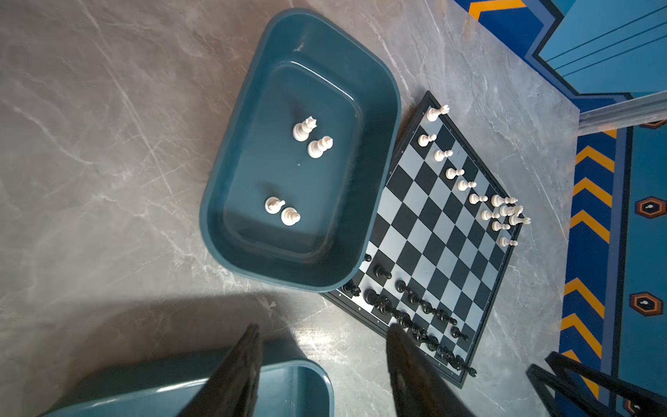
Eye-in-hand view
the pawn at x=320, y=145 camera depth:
10.6in
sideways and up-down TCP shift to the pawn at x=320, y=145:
0.1in left, 0.9in up
